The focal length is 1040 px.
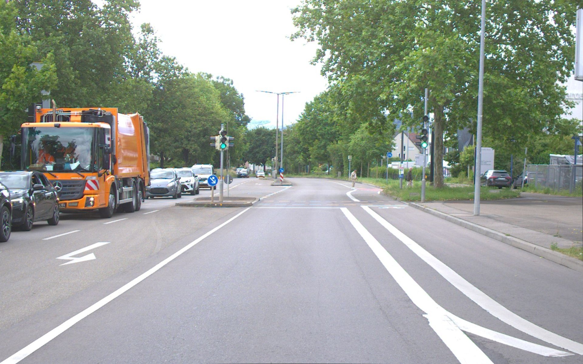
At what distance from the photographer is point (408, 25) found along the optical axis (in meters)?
49.4

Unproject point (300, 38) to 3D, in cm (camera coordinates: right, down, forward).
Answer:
(54, -683, 5121)

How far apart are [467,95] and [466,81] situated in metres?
6.84

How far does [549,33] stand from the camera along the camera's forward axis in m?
53.7

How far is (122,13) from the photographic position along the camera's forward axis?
65985 mm

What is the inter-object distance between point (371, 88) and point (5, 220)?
96.0 ft

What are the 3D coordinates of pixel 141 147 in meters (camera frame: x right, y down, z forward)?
(-4.98, -1.04, 34.93)

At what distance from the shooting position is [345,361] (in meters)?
7.98

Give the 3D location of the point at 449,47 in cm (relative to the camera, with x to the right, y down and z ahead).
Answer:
(718, -583, 4677)

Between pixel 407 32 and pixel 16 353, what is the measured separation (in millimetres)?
43061

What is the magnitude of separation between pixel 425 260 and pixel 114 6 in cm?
5557

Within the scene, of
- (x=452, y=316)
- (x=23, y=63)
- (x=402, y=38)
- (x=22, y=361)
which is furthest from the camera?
(x=402, y=38)

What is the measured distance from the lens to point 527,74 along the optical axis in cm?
5128

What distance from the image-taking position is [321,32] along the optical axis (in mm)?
50387

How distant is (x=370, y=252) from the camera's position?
1821 cm

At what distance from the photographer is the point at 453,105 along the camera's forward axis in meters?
54.0

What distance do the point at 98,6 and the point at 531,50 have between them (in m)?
31.1

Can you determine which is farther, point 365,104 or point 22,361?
point 365,104

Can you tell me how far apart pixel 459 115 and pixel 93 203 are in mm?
29764

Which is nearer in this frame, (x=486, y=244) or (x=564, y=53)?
(x=486, y=244)

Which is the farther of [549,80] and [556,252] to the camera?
[549,80]

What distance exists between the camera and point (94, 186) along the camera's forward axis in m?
29.5

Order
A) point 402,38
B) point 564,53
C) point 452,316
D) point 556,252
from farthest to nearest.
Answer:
point 564,53 > point 402,38 > point 556,252 > point 452,316
